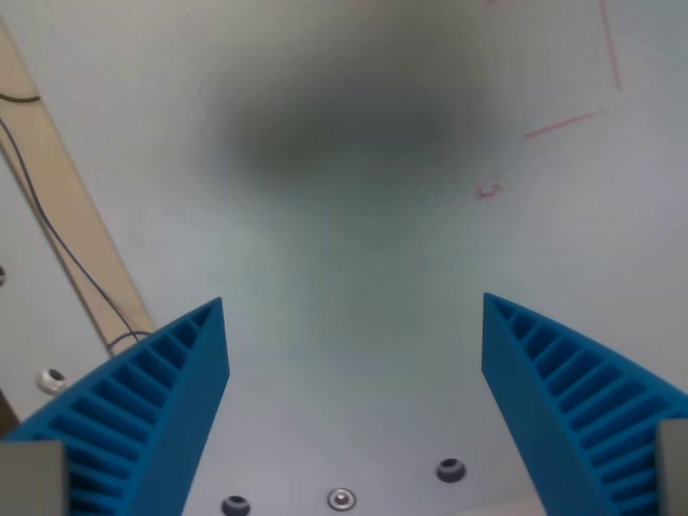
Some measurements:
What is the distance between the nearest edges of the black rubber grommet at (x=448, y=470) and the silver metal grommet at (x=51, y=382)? 22.0cm
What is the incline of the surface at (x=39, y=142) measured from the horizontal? 1°
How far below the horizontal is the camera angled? 70°
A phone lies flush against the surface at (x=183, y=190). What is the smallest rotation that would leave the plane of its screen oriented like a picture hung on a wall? 90°
